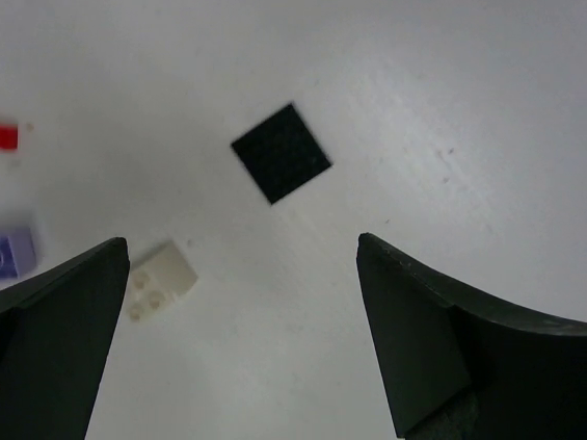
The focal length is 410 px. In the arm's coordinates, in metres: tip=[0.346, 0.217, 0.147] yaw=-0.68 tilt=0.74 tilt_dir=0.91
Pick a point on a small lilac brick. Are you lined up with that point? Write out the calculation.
Small lilac brick: pixel (1, 253)
Where the gripper would land if lowered straight down: (253, 198)
Gap right in the picture ≈ -0.163 m
Gap up in the picture ≈ -0.031 m
Picture right, in the arm's axes = (cos(yaw), sin(yaw)) = (cos(-0.68), sin(-0.68)) = (0.778, -0.629)
Picture up, in the arm's axes = (-sin(yaw), cos(yaw)) = (0.629, 0.778)
Move = gap right · picture right + gap up · picture up = -0.163 · (0.778, -0.629) + (-0.031) · (0.629, 0.778) = (-0.146, 0.078) m
Target = tip + move = (0.346, 0.217) + (-0.146, 0.078) = (0.200, 0.295) m
Length of the move = √((-0.146)² + 0.078²) = 0.166 m
Lined up (within 0.02 m)? 0.166 ≥ 0.02, so no
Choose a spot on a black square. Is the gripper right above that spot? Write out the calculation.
Black square: pixel (281, 154)
Where the gripper would land if lowered straight down: (253, 198)
Gap right in the picture ≈ 0.018 m
Gap up in the picture ≈ 0.029 m
Picture right, in the arm's axes = (cos(yaw), sin(yaw)) = (cos(-0.68), sin(-0.68)) = (0.778, -0.629)
Picture up, in the arm's axes = (-sin(yaw), cos(yaw)) = (0.629, 0.778)
Move = gap right · picture right + gap up · picture up = 0.018 · (0.778, -0.629) + 0.029 · (0.629, 0.778) = (0.032, 0.011) m
Target = tip + move = (0.346, 0.217) + (0.032, 0.011) = (0.378, 0.228) m
Length of the move = √(0.032² + 0.011²) = 0.034 m
Lined up (within 0.02 m)? 0.034 ≥ 0.02, so no
